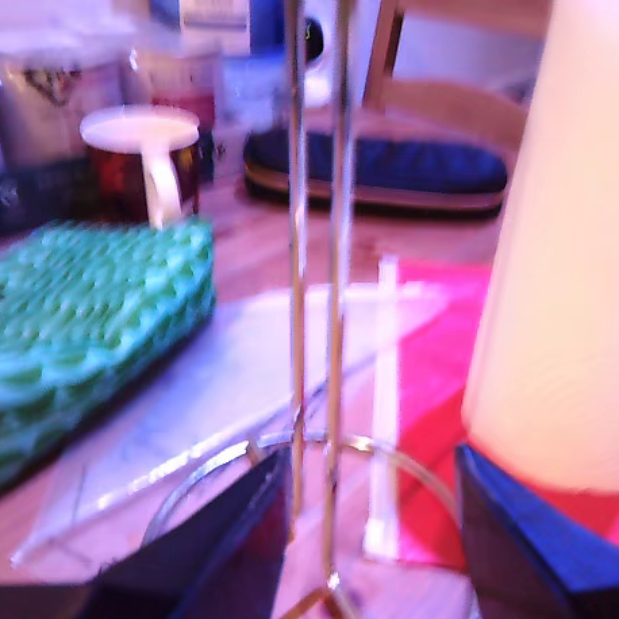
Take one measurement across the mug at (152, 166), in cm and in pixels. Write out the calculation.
True size ~ 7.3 cm
Opposite edges: (92, 166), (197, 166)
Apparent size = 197 - 92 = 105 px
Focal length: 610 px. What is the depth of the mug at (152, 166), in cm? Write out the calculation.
Distance from the camera = focal length * true size / apparent size = 610 * 7.3 / 105 = 42.4 cm
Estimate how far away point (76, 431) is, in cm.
29.7
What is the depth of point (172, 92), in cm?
51.0
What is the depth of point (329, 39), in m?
0.77
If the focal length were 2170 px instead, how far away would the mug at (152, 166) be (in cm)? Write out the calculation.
Distance from the camera = focal length * true size / apparent size = 2170 * 7.3 / 105 = 150.9 cm
